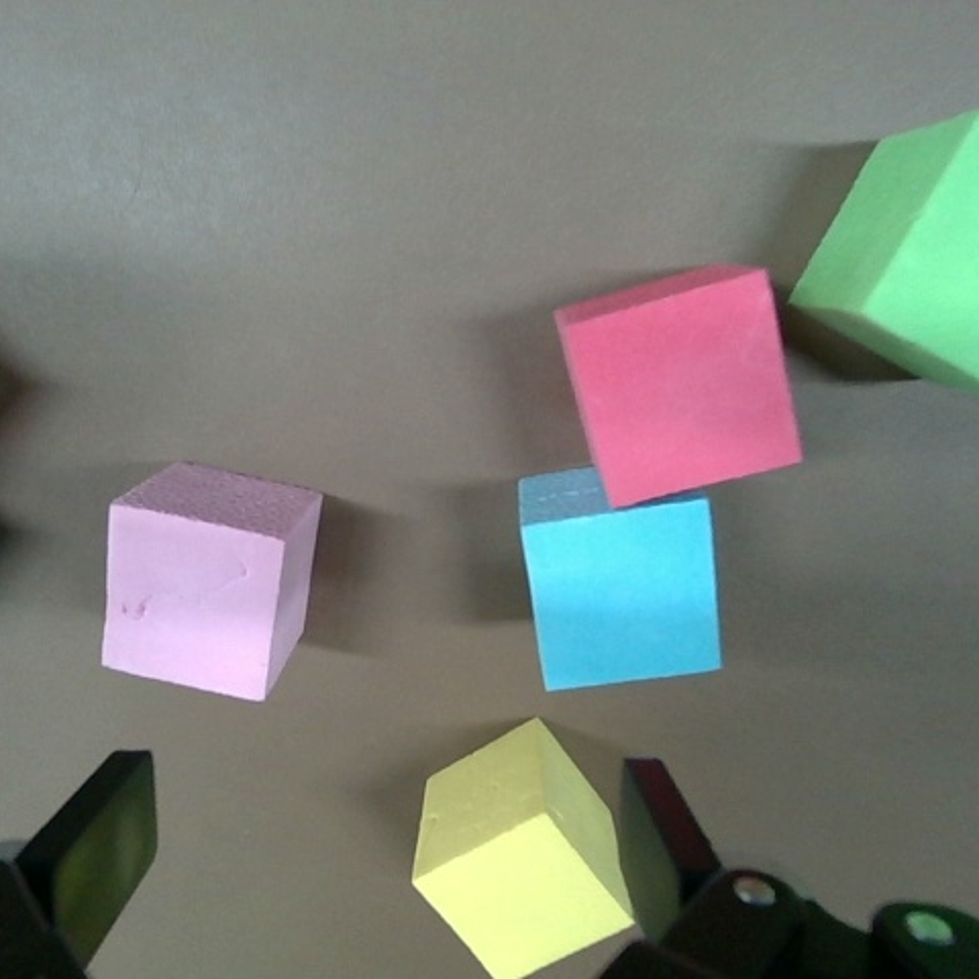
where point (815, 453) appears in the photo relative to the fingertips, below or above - above
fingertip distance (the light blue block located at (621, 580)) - 121 millimeters
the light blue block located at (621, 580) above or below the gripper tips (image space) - above
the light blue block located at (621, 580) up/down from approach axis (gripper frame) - up: 27 millimeters
